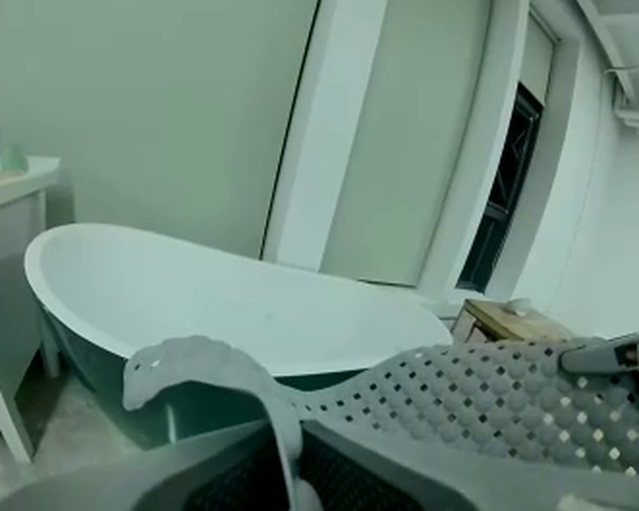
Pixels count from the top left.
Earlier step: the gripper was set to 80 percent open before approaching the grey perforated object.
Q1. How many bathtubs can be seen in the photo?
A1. There is one bathtub.

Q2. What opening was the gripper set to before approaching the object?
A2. 80 percent open

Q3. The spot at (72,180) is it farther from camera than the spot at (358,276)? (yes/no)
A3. no

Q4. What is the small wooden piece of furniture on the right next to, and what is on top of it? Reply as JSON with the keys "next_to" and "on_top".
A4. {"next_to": "bathtub", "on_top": "a small pale object"}

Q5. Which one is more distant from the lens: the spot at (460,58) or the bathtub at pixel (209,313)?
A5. the spot at (460,58)

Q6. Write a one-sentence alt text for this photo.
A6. A tilted view of a room with a freestanding bathtub against a pale green wall, with a grey perforated object held in front of the camera.

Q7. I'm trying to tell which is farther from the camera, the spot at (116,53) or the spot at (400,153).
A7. the spot at (400,153)

